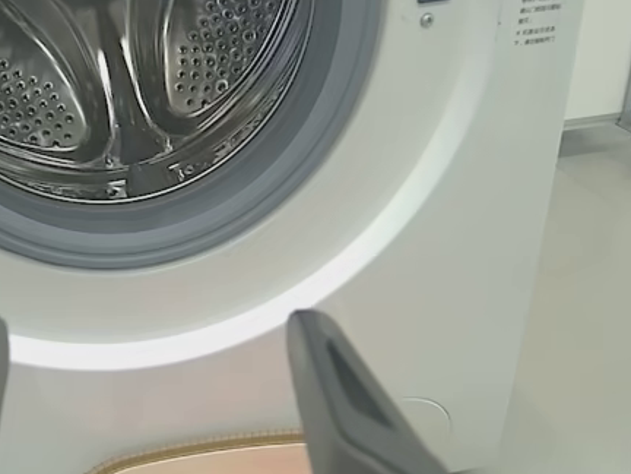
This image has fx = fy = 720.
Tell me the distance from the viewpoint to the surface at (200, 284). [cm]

Looks like 50.4 cm.

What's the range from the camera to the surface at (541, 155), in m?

Estimated at 0.516 m.

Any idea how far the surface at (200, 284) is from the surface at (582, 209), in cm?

Approximately 79.1 cm.

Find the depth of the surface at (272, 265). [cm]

Roughly 51.4 cm from the viewpoint.

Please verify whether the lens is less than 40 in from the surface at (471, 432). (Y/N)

Y

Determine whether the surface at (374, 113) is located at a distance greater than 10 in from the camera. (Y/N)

Y

